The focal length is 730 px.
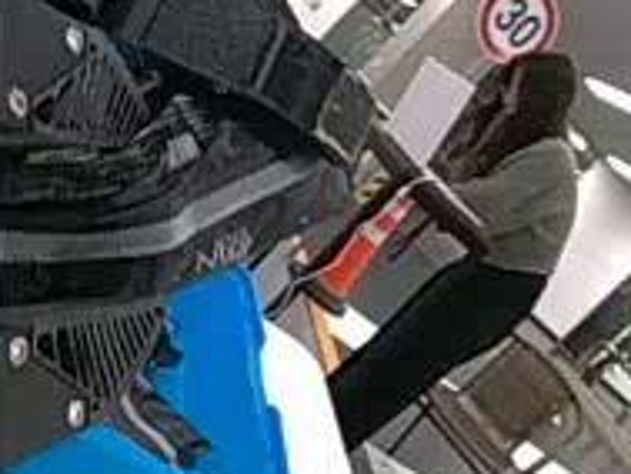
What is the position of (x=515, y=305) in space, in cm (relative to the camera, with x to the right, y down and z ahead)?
(58.7, 20.0, 207.1)

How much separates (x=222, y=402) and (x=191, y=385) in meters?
0.04

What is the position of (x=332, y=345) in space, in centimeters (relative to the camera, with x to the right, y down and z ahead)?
(8.7, 50.6, 341.1)

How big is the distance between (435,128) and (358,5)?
5471mm

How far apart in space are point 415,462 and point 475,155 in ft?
4.93

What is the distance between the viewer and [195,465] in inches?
18.37

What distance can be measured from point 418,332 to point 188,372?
62.56 inches

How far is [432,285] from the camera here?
7.088 feet

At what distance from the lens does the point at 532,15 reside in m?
3.45

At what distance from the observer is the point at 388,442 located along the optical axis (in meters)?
2.94

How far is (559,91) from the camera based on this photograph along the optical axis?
2108 mm

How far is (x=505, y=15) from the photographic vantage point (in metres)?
3.47

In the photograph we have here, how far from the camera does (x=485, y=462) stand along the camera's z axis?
2.34 metres

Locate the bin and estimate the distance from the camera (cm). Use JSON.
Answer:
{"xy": [235, 392], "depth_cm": 53.9}

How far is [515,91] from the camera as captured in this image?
7.014 ft
